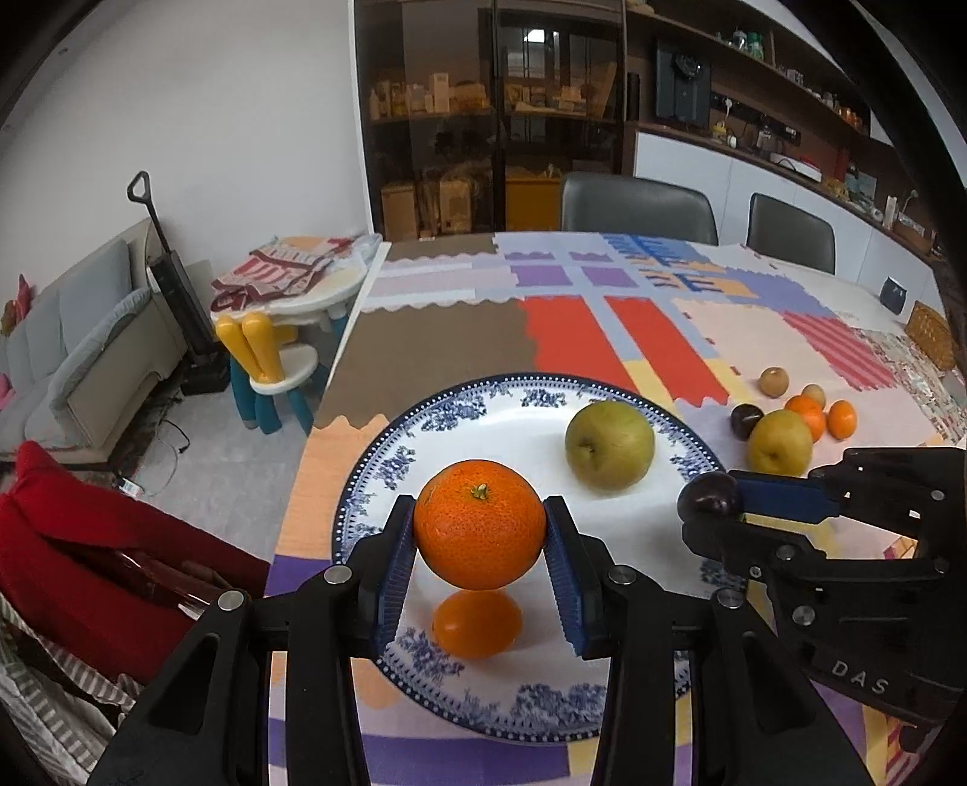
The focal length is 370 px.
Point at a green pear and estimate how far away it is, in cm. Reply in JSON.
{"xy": [609, 445], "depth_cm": 16.6}
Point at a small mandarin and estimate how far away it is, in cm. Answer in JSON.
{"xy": [478, 623], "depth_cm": 12.1}
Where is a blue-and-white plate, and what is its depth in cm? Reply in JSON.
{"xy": [387, 466], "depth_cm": 20.0}
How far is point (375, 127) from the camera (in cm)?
86.7
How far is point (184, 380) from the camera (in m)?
1.396
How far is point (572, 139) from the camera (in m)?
1.027
